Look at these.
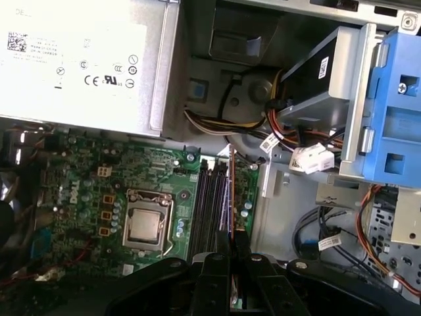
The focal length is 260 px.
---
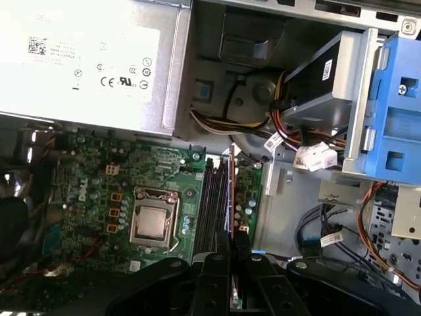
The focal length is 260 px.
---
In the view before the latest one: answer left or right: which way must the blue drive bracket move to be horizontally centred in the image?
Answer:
left
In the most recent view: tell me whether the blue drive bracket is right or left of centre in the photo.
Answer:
right
